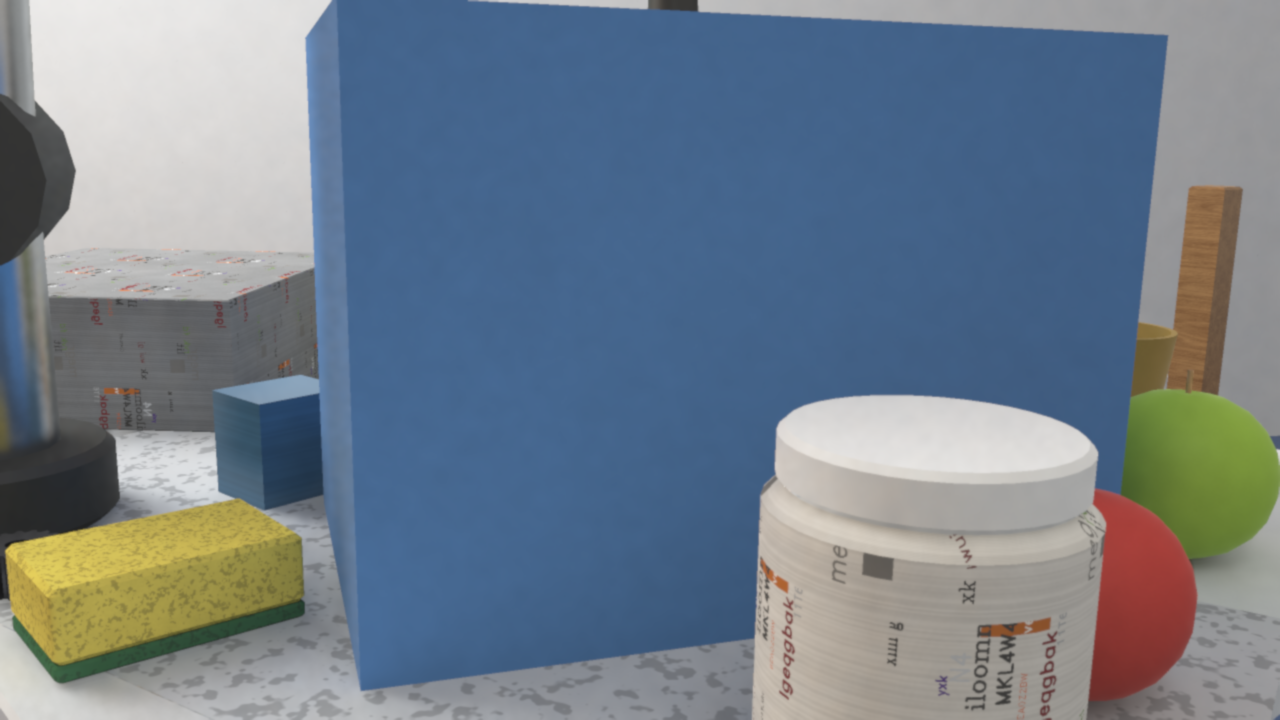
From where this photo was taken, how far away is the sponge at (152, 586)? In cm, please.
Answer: 39.5
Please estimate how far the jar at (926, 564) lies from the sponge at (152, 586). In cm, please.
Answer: 27.0
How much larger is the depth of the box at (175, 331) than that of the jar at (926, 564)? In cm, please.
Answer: 41.5
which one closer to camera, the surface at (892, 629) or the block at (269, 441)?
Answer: surface at (892, 629)
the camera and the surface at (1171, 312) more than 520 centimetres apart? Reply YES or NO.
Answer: NO
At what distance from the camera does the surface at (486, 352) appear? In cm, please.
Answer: 37.1
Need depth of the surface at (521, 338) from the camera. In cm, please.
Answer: 37.3
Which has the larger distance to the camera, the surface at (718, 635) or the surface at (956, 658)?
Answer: surface at (718, 635)
